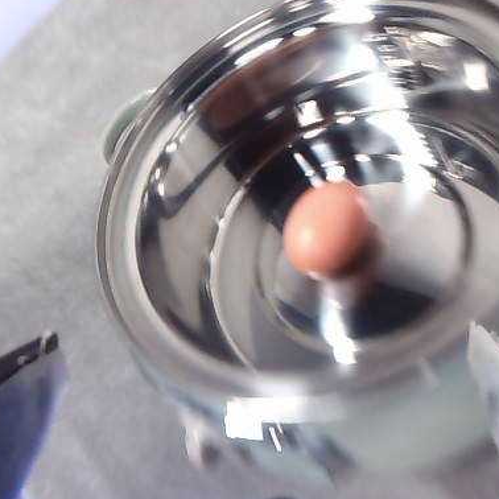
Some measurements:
In this image, the egg at x=324, y=229 sits on the gripper's right.
Projected onto the approach axis, the distance from the fingertips to the egg at x=324, y=229 comes to 180 mm.
